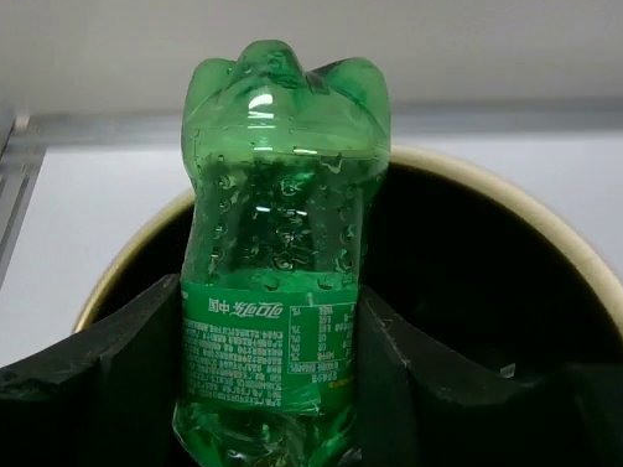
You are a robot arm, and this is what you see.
Q1. In this picture, how far from the camera is the green bottle located at (273,271) (centimetres)? Format: JSON
A1. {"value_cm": 12.4}

Q2. Camera-to-bin located at (535,224) range (centimetres)? Format: JSON
A2. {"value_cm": 20.9}

Q3. Between point (276,395) and point (171,240), which is nearer the lens? Format: JSON
A3. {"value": "point (276,395)"}

Q4. Please compute the straight-line distance between the green bottle located at (273,271) and point (233,46). (Unit: centimetres) Format: JSON
A4. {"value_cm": 44.6}

